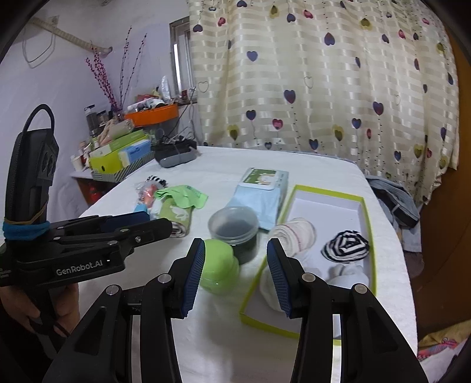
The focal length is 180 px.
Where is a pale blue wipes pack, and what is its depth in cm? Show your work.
Location: (265, 202)
Edge pixels: (241, 181), (282, 204)
Span in the image = √((282 - 241)² + (204 - 181)²) = 47 px
Actual span ≈ 7.8 cm
Depth = focal length × actual span / span in the image = 180 × 7.8 / 47 = 29.9 cm
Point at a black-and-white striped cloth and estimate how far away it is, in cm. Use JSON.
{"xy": [349, 246], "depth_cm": 21.6}
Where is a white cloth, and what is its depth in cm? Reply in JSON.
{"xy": [218, 348], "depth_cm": 14.8}
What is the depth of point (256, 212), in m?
0.281
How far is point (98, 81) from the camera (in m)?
0.708
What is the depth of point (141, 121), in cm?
77.0
